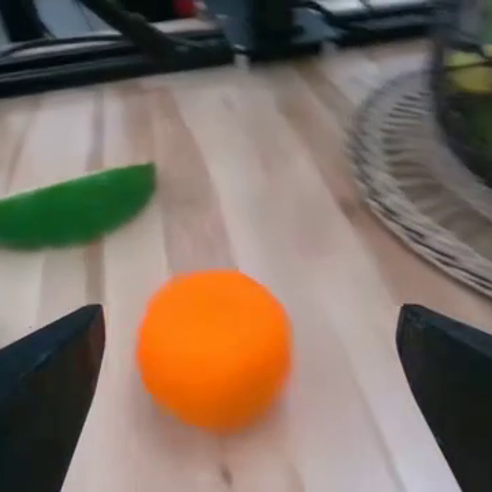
Operator: Determine whether the orange is wider than 170 mm.
Robot: no
Operator: The orange is how far from the camera (millimetres)? A rough figure will do. Tell me briefly.
Robot: I'd say 191 mm.
